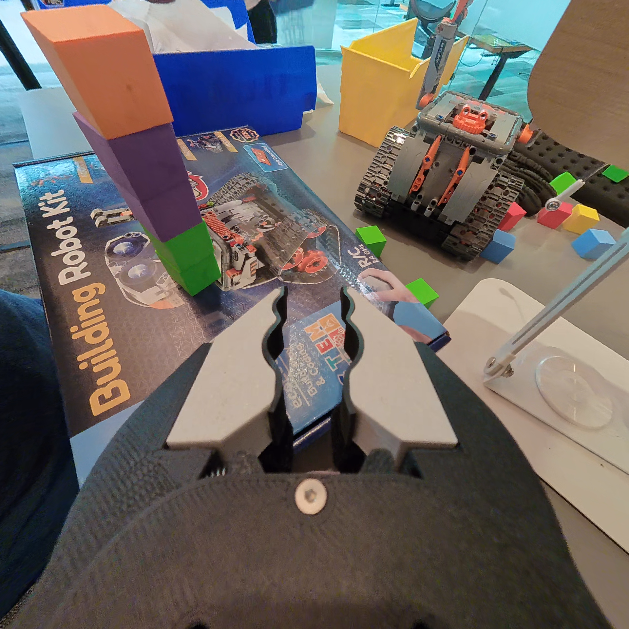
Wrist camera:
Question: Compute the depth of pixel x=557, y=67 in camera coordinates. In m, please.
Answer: ~0.123 meters.

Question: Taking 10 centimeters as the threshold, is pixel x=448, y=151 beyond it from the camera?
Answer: Yes.

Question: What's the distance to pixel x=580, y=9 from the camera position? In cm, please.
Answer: ~10.1 centimeters.

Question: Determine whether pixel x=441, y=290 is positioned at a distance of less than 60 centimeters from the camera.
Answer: Yes.

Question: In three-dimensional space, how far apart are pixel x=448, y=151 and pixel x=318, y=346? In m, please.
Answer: ~0.231 meters.

